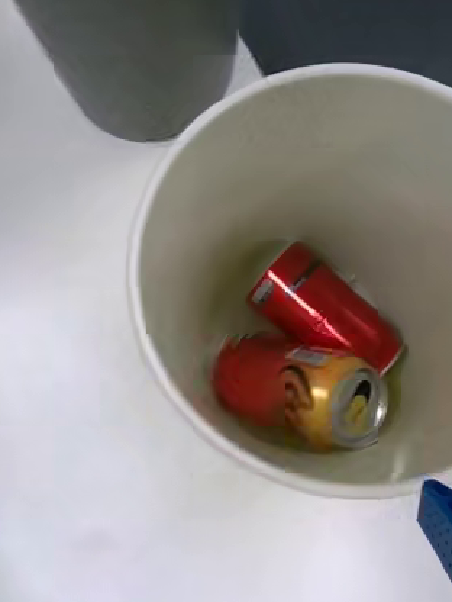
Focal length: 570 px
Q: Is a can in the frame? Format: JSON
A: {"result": true}
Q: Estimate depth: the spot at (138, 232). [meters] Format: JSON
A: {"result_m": 0.274}
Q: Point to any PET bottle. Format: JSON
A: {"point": null}
